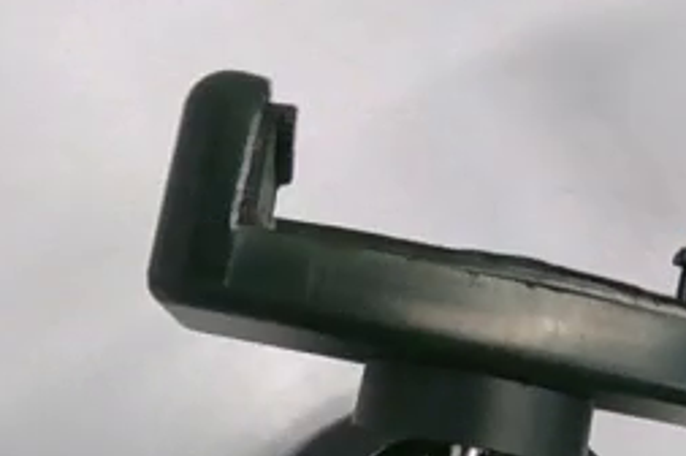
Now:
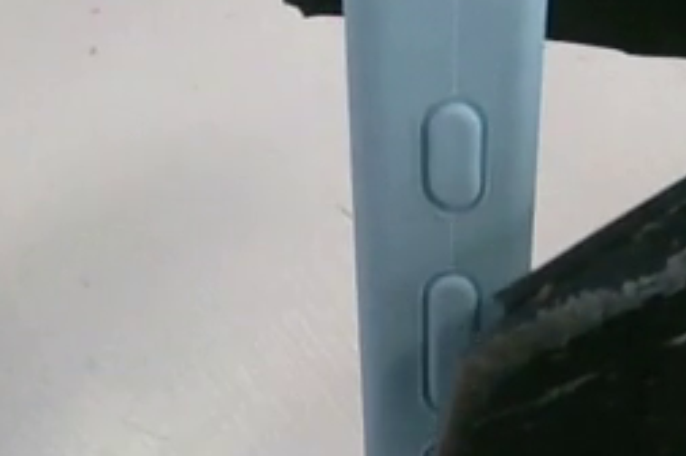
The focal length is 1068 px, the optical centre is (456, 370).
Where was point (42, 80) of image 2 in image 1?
out of view
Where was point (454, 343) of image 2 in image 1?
moved
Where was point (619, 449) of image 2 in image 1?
moved
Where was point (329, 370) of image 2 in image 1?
out of view
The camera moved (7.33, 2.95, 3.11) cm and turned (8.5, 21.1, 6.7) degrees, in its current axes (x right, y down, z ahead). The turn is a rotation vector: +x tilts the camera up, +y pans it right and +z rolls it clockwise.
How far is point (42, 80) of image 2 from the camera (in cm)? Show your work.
In image 1: out of view, so can't triangulate
Depth by eye ≈ 34.2 cm
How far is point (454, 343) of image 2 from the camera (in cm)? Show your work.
In image 1: it moved, so can't triangulate
Depth by eye ≈ 7.2 cm
